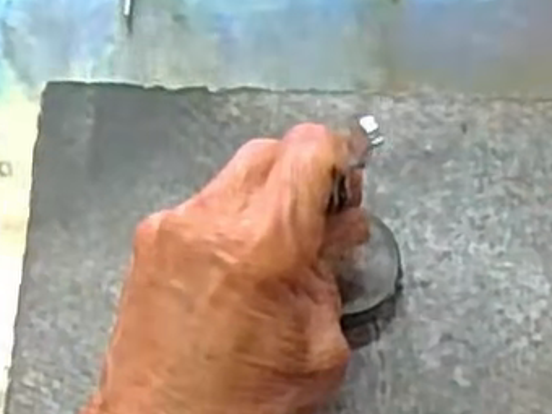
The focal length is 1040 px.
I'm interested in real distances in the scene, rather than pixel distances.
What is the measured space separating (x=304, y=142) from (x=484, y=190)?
11.6 centimetres

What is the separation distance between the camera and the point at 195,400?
26.4 cm

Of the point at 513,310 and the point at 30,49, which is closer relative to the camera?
the point at 513,310

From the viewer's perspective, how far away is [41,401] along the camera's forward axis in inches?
13.25

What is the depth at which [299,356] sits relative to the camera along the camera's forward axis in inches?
10.70

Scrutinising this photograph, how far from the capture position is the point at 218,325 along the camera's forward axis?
10.32 inches

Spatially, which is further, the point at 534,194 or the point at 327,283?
the point at 534,194

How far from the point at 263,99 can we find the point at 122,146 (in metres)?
0.056

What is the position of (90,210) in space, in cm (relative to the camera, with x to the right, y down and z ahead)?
(-6.6, 0.1, 36.5)

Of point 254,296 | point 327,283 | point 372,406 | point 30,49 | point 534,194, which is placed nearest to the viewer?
point 254,296

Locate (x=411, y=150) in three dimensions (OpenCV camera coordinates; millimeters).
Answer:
(49, -21, 386)

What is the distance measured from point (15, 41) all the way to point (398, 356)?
0.225 meters

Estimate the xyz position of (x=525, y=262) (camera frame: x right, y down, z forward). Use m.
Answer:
(0.087, 0.019, 0.374)

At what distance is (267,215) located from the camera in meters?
0.265

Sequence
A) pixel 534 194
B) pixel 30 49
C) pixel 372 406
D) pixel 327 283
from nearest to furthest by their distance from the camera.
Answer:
1. pixel 327 283
2. pixel 372 406
3. pixel 534 194
4. pixel 30 49

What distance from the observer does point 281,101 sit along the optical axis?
38.8cm

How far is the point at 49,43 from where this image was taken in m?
0.456

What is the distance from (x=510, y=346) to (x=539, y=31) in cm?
18.2

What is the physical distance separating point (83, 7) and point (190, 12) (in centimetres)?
4.9

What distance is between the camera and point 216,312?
0.262 meters

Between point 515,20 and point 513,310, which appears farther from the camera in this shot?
point 515,20

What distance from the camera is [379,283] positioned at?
34.3cm

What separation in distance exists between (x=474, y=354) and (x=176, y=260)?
0.134 meters
